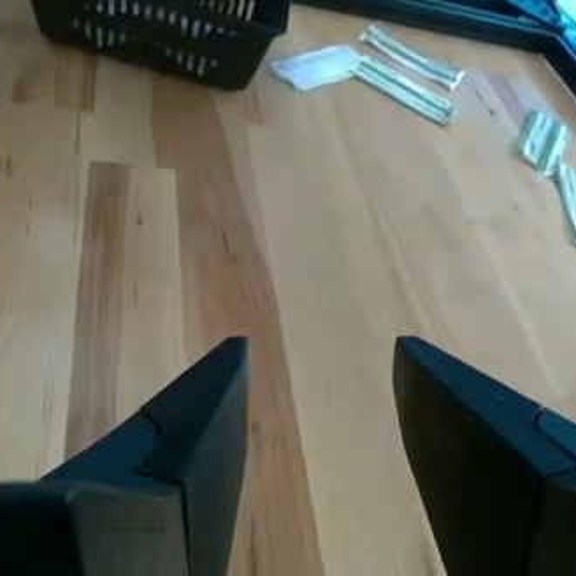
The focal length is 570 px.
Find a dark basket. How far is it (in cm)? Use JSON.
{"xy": [143, 21], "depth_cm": 32.9}
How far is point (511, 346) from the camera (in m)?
0.29
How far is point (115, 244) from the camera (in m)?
0.26
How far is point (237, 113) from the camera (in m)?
0.35
